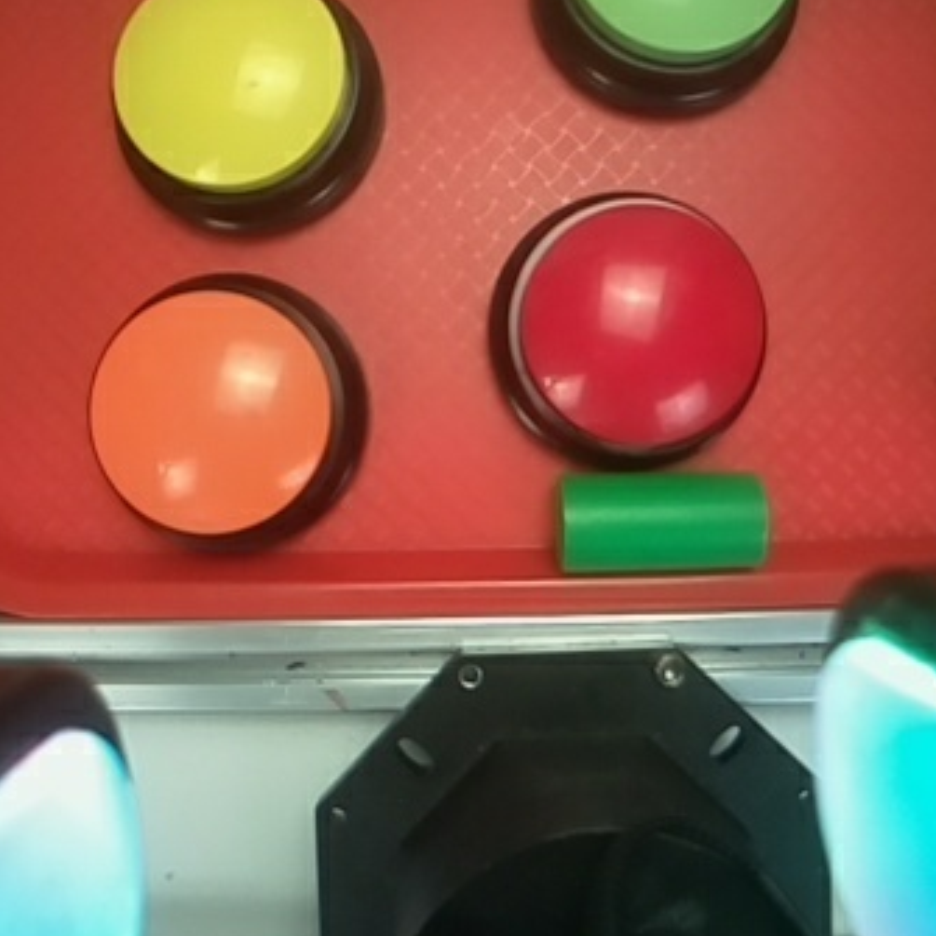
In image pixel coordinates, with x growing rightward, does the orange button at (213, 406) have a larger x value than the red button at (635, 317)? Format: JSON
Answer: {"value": "no"}
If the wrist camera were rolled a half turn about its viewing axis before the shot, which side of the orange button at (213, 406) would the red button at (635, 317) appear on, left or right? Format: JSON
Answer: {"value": "left"}
